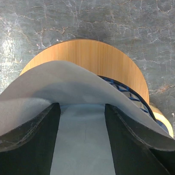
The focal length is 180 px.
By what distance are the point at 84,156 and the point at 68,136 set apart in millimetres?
19

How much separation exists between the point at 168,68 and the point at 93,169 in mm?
233

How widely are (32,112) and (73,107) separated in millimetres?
35

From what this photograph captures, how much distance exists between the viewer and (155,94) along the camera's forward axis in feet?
1.056

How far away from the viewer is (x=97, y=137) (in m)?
0.146

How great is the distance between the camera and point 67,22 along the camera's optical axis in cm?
27.1

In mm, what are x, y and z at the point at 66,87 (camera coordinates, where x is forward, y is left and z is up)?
(126, 15, 0)

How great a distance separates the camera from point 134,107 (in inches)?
4.77

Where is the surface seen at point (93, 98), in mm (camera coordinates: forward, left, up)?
(135, -4, -8)

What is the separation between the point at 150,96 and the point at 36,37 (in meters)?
0.212

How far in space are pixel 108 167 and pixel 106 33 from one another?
0.201 m

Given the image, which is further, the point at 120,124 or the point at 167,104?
the point at 167,104

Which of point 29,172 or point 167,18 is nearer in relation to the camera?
point 29,172

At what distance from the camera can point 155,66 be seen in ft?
0.999

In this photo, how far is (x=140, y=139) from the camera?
0.077m

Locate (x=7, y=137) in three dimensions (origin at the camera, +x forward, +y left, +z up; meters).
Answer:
(0.082, 0.036, -0.022)

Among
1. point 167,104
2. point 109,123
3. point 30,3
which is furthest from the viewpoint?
point 167,104

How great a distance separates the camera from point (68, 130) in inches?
5.72

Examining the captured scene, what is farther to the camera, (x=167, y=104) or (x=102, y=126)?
(x=167, y=104)

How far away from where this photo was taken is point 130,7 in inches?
10.65

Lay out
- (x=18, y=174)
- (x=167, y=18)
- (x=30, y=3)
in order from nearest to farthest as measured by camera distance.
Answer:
(x=18, y=174) → (x=30, y=3) → (x=167, y=18)

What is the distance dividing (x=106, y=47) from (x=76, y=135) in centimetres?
7.3
